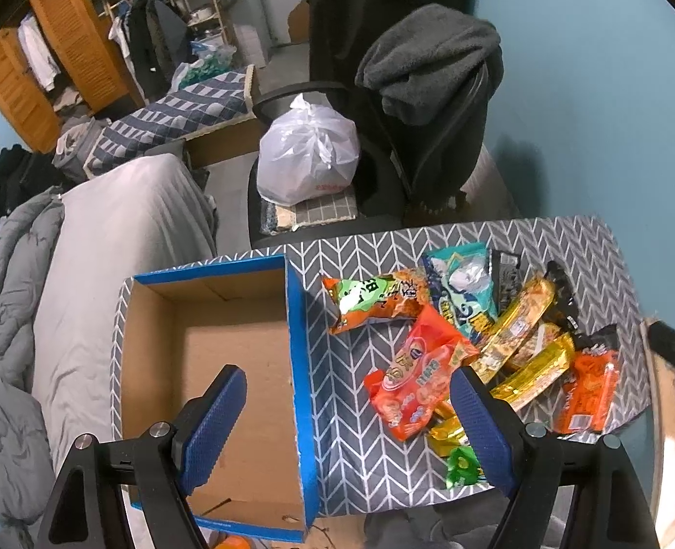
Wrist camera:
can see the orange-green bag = Yes.
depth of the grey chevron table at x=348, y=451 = 31.9 cm.
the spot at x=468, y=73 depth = 28.3 cm.
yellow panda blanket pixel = No yellow panda blanket in view.
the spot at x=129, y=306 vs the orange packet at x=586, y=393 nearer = The orange packet at x=586, y=393.
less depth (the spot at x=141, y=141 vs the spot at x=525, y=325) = The spot at x=525, y=325.
